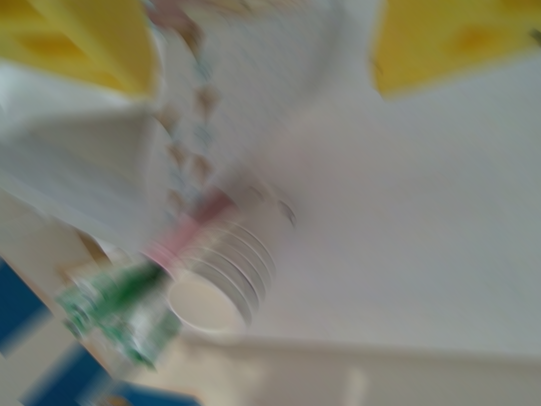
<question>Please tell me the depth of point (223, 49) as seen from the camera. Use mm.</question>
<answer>Roughly 141mm.</answer>
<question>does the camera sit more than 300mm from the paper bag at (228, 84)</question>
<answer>No.</answer>
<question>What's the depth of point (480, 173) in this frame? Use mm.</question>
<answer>Roughly 341mm.</answer>
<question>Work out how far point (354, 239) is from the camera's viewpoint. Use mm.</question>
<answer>449mm or so.</answer>
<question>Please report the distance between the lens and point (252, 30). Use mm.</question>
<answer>Roughly 158mm from the viewpoint.</answer>
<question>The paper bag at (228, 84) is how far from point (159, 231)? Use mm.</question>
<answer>I'd say 84mm.</answer>
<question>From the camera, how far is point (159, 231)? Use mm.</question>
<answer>That's 177mm.</answer>
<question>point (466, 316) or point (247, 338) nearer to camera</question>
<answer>Closer: point (466, 316)</answer>
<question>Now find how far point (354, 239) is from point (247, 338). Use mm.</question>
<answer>About 374mm, straight-line.</answer>
